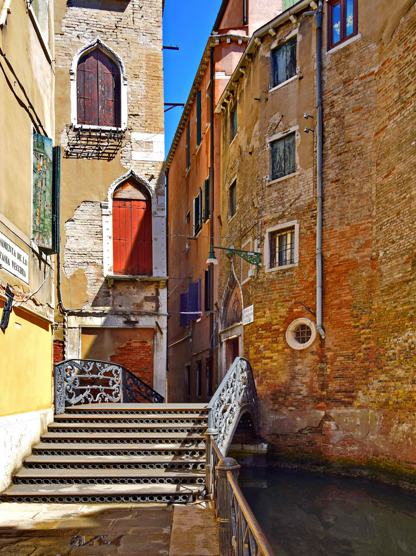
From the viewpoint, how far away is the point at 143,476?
22.6 feet

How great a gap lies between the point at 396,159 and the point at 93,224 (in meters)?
7.42

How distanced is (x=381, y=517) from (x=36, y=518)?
18.4 ft

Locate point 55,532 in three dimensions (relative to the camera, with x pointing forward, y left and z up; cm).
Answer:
(521, 152, -254)

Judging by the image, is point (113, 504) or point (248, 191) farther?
point (248, 191)

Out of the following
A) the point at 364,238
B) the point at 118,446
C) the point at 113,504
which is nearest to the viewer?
the point at 113,504

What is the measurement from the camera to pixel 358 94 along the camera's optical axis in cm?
1188

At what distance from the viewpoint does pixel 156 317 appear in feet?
43.8

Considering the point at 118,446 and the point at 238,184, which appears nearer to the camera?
the point at 118,446

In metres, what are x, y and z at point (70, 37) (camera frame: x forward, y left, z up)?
(13.62, 3.58, 6.27)

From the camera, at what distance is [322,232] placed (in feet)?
40.0

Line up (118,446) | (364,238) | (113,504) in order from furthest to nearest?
(364,238)
(118,446)
(113,504)

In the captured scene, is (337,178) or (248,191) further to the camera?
(248,191)

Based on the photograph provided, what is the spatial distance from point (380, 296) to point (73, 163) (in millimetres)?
8219

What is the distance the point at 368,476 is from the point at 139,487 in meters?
5.78

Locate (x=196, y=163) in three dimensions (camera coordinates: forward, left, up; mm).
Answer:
(21047, 446, 4619)

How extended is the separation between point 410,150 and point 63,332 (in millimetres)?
8953

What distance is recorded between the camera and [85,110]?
13586 mm

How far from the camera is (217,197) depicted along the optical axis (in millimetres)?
17734

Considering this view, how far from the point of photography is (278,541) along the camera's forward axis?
758 centimetres

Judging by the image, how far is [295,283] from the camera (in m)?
12.6

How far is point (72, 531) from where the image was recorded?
5.25 metres

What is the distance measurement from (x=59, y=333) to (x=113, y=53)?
742cm
